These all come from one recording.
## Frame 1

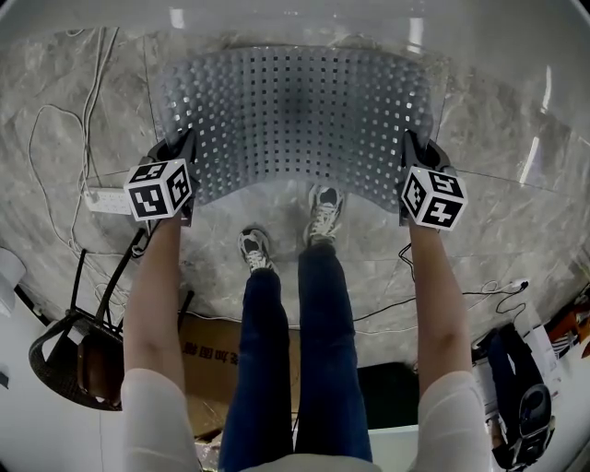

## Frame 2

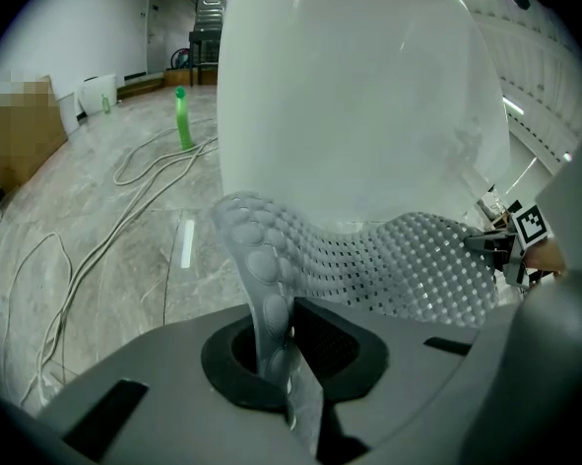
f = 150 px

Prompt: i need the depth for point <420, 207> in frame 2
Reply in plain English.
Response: From the lens, point <420, 207> in frame 2 is about 0.461 m away.

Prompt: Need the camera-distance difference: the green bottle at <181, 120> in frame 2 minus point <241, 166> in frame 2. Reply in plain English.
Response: From the viewpoint, the green bottle at <181, 120> in frame 2 is farther than point <241, 166> in frame 2 by approximately 0.122 m.

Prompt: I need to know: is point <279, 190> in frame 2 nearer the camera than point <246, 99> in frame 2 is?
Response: No.

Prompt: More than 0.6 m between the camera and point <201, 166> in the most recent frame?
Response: No.

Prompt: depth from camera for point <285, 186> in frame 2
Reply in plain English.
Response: Measured from the camera, point <285, 186> in frame 2 is 0.278 m away.

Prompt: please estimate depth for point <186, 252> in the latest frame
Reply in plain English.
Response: The estimated depth of point <186, 252> in the latest frame from the camera is 0.268 m.

